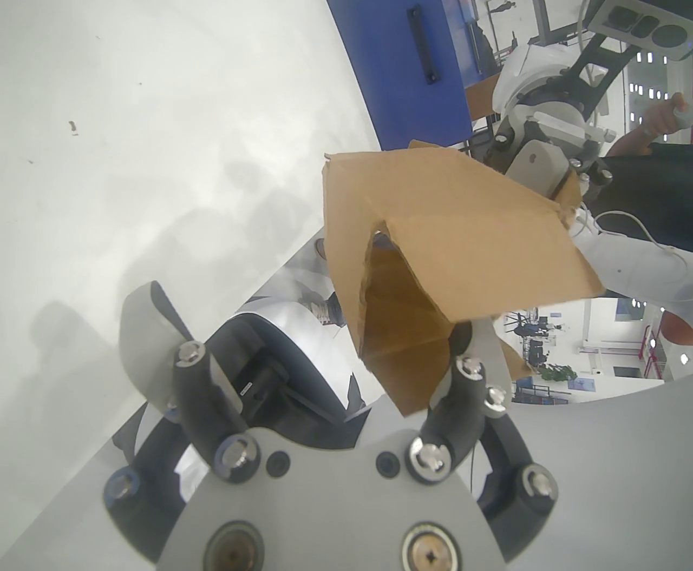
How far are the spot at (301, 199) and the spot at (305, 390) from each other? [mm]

About 687 mm apart.

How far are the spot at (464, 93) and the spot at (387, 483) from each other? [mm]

About 697 mm apart.

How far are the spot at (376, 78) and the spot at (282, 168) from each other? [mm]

About 376 mm apart.

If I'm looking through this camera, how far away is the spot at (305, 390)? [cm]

It's about 87 cm away.

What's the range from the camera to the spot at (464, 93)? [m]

0.52 m from the camera.

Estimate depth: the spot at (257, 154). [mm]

About 328 mm.

